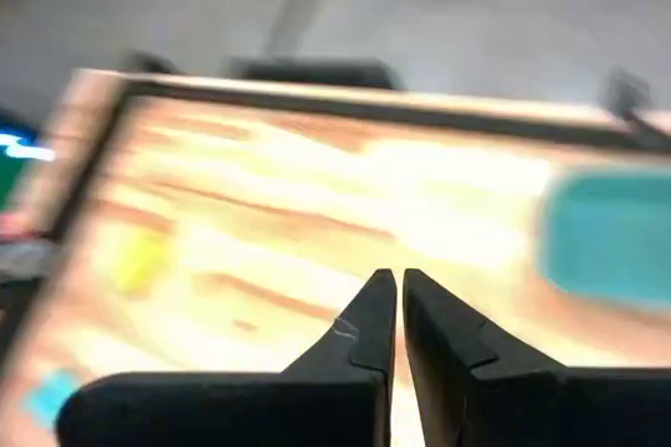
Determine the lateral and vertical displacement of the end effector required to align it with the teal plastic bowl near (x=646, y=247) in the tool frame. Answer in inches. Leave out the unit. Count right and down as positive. +9.1, +3.4
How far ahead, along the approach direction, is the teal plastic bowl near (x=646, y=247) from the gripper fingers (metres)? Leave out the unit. 0.221
